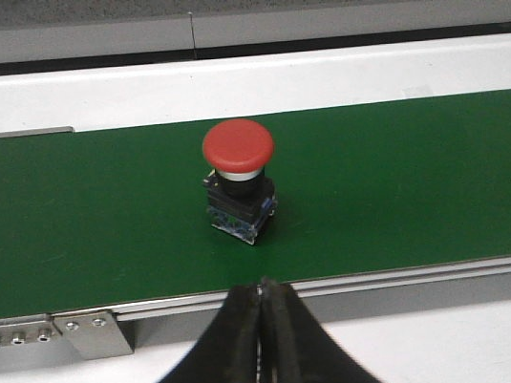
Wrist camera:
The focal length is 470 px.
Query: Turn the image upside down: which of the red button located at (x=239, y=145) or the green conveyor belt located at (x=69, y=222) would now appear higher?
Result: The green conveyor belt
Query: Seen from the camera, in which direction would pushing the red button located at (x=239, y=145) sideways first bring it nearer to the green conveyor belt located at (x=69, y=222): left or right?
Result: Left
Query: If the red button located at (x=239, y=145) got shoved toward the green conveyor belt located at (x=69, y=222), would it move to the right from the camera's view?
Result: No
